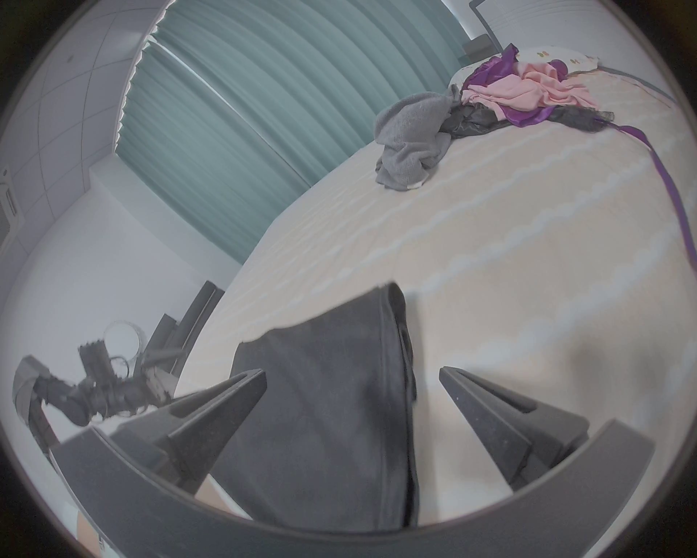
### What's the distance from my viewpoint to the surface at x=260, y=115? Round it. Don't use digits.
forty-three inches

### Distance from camera: which is greater, the surface at x=419, y=314 or the surface at x=244, y=196?
the surface at x=244, y=196

### From where the camera is, is the surface at x=426, y=258 the more distant one compared to the surface at x=342, y=116?
no

### does the surface at x=206, y=251 sit closer to the lens than the surface at x=246, y=391 does
no

### Let me check the distance from the surface at x=426, y=258 to the surface at x=244, y=196. Round it. Don't use digits.
eighty-two inches

